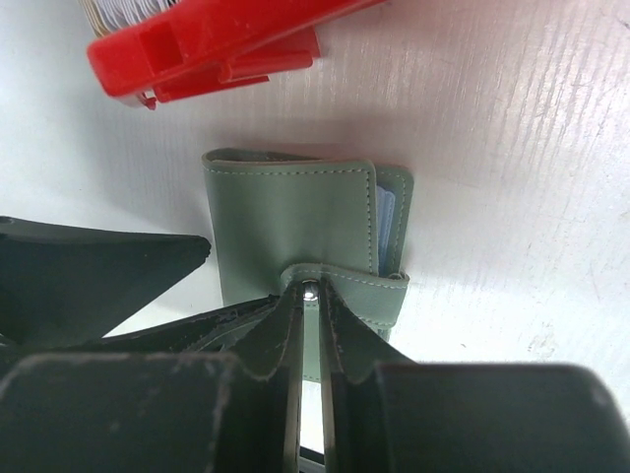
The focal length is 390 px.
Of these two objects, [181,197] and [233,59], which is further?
[181,197]

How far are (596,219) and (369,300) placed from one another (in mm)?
84

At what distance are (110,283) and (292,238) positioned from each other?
2.92 inches

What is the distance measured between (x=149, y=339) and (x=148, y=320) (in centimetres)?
12.4

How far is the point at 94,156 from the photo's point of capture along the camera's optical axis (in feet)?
0.574

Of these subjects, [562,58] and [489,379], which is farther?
[562,58]

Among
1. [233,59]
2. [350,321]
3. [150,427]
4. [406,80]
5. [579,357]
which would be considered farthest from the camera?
[579,357]

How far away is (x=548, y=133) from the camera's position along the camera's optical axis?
12.1 cm

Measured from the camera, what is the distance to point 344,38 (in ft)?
0.417

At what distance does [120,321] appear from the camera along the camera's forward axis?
16.2cm

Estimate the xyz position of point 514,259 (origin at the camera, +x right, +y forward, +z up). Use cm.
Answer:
(7.4, 14.1, -0.9)

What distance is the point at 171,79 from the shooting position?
0.071 metres

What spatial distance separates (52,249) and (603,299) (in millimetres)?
195

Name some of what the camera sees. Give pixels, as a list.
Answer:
- credit cards (123, 10)

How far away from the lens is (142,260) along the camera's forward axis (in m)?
0.158

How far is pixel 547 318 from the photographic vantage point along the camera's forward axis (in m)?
0.147

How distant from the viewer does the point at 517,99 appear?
12.0cm

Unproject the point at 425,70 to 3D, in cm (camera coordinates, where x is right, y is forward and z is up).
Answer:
(3.6, 12.4, 5.3)
